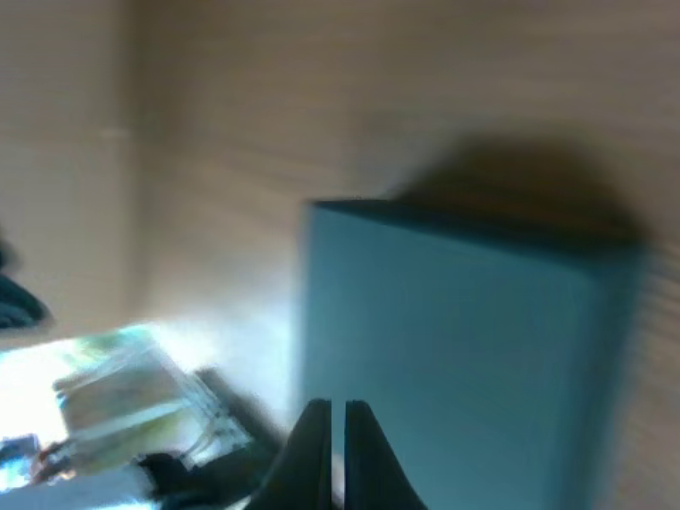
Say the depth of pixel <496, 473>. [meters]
0.235 meters
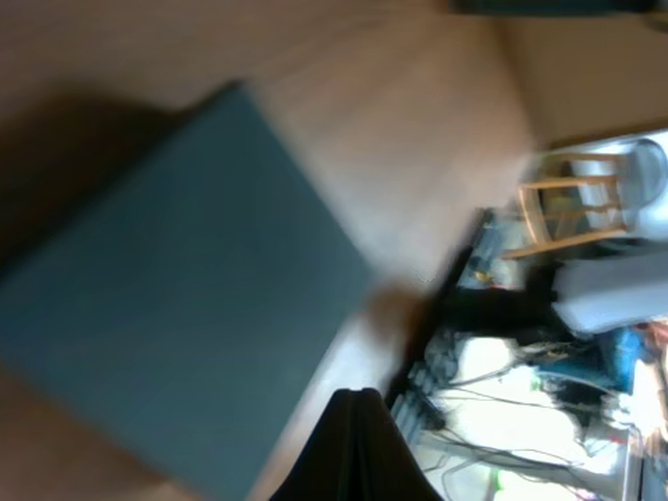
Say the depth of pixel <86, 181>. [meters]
0.298 meters
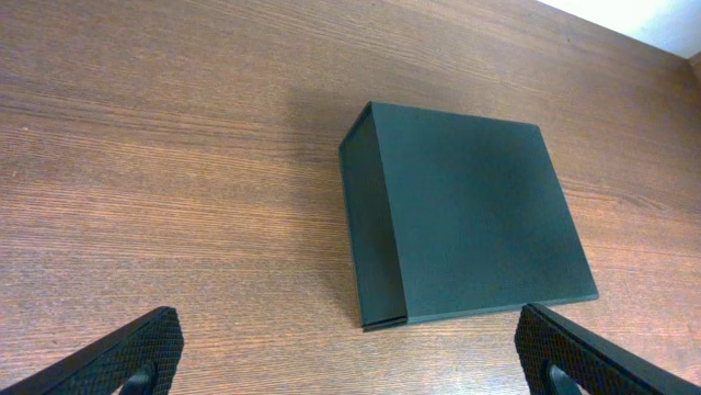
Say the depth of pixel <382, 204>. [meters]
0.280 meters
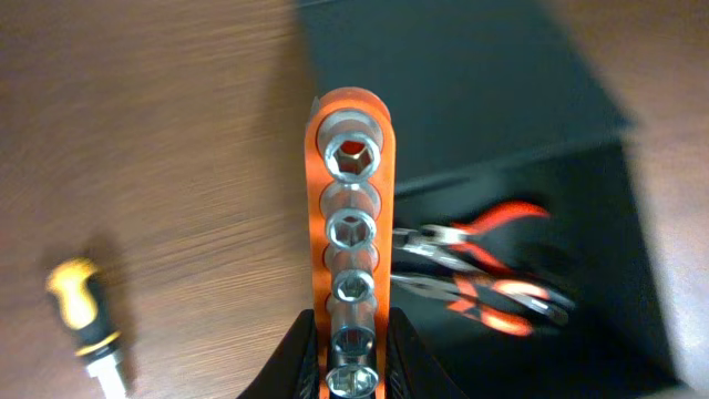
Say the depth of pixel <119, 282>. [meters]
0.284 meters
